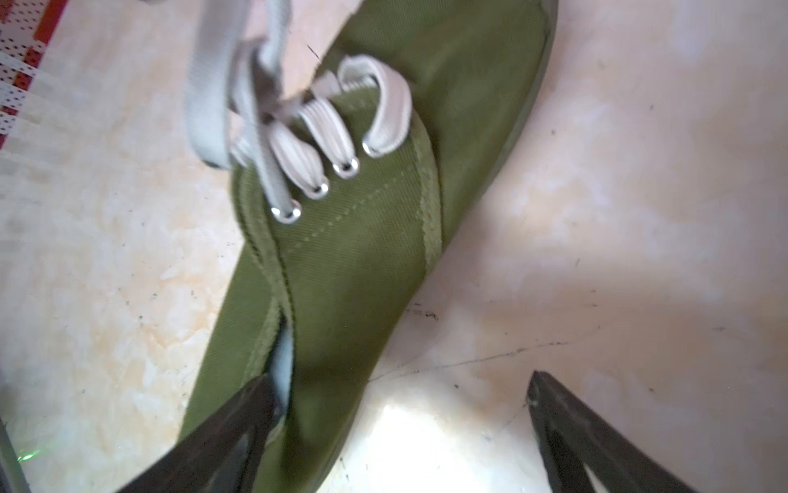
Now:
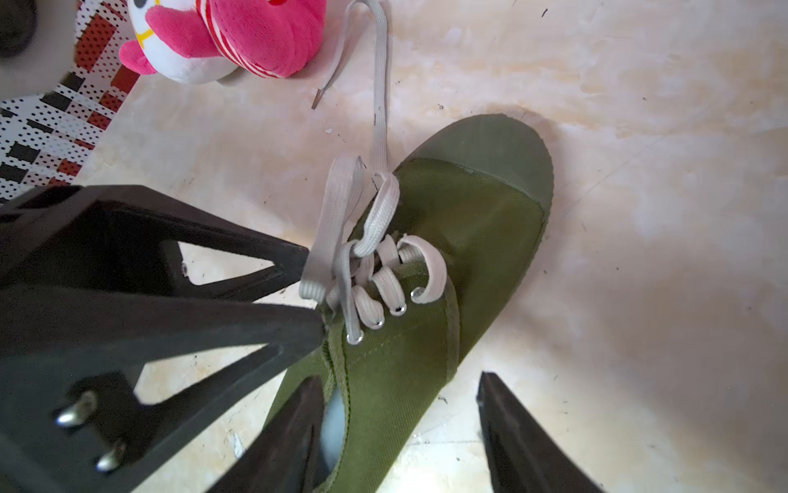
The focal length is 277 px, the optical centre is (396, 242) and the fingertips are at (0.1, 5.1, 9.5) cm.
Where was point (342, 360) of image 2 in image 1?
[272, 248]
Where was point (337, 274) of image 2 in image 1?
[238, 103]
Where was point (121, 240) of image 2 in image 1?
out of view
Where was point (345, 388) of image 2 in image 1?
[284, 290]
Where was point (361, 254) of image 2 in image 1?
[269, 62]
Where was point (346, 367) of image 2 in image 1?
[280, 258]
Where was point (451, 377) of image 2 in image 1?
[432, 270]
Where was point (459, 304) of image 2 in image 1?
[435, 162]
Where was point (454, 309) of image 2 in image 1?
[429, 166]
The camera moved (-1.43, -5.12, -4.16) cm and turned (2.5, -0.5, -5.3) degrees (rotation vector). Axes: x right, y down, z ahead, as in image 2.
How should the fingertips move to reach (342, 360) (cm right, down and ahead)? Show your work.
Same point in image 1: (272, 248)
Lens distortion: small
Corrected for the turn = (272, 248) rotated by (-2.5, 0.5, 5.3) degrees = (274, 249)
Parallax in y = 249 - 360 = -111 px
Pixels from centre = 249 - 242 = 7 px
Depth = (focal length · move down - pixels from centre · move ahead) / parallax = (277 · (-5.12) - 7 · (-4.16)) / (-111) = (-1418.24 - (-29.12)) / (-111) = -1389.12 / (-111) = 12.5 cm
Right of the camera ≈ -2.4 cm
Down from the camera ≈ 5.0 cm
From the fingertips = (right, down, depth) - fingertips = (-2.4, 5.0, 12.5) - (0.1, 5.1, 9.5) = (-2.5, -0.1, 3.0) cm
Between the fingers? no
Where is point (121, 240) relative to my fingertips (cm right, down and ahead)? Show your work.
Same point in image 1: out of view, so can't triangulate
Depth by eye ≈ 11.0 cm
Right of the camera = (x - centre x) · depth / focal length = (121 - 396) · 11.0 / 277 = -10.9 cm
Down from the camera = (y - centre y) · depth / focal length = (240 - 242) · 11.0 / 277 = -0.1 cm
From the fingertips = (right, down, depth) - fingertips = (-10.9, -0.1, 11.0) - (0.1, 5.1, 9.5) = (-11.0, -5.2, 1.5) cm
Between the fingers? no
